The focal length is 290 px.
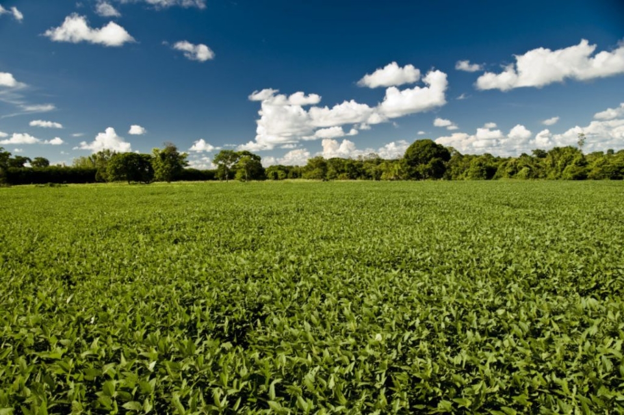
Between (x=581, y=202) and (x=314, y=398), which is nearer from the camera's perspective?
(x=314, y=398)

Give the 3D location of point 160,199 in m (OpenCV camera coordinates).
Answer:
(-15.92, -0.89, 30.08)

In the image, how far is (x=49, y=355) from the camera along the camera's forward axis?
3074mm

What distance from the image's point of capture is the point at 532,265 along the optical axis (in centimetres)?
626

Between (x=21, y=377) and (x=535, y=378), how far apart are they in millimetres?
4795

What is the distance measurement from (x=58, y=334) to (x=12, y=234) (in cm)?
1287

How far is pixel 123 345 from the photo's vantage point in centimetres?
333

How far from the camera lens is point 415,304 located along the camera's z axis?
4355 millimetres

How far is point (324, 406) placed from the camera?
2.66 meters

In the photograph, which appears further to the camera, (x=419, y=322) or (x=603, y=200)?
(x=603, y=200)

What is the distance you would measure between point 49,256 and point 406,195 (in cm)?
3061

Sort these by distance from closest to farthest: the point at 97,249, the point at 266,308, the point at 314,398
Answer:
1. the point at 314,398
2. the point at 266,308
3. the point at 97,249

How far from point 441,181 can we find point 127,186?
7240 cm

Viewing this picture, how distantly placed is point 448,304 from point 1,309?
23.3 feet

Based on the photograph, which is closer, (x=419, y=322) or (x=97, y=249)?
(x=419, y=322)

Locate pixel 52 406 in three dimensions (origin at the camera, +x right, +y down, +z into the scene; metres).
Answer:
(-2.23, 1.71, 2.46)

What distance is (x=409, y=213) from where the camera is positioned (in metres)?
17.0

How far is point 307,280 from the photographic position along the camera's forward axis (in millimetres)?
5527

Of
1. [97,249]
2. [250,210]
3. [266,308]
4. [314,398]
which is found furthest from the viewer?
[250,210]

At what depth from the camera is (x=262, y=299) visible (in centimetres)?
495

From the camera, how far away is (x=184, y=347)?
320cm

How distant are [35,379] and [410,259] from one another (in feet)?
22.2

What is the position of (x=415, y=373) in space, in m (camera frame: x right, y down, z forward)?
(1.04, 1.67, 2.88)
